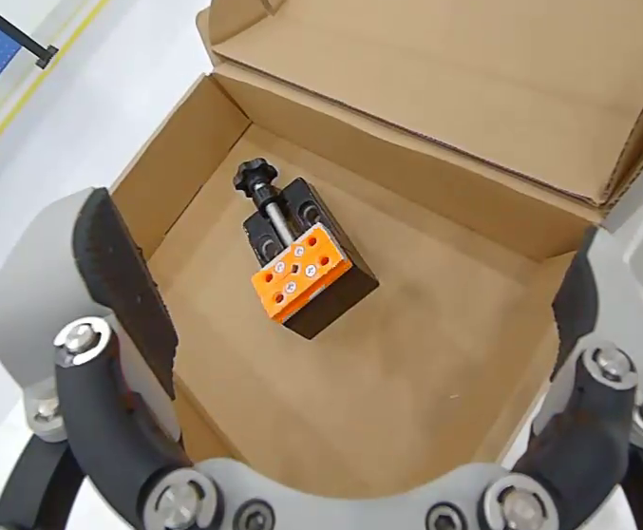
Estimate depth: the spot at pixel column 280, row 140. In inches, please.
approx. 15.0 inches
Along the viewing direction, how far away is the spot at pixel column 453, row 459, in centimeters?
approx. 24.2 centimeters
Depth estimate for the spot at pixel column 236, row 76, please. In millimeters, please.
approx. 332 millimeters
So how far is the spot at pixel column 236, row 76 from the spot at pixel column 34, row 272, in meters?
approx. 0.285 meters
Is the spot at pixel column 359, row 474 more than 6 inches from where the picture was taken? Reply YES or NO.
YES
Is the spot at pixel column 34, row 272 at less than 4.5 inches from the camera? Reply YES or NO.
YES
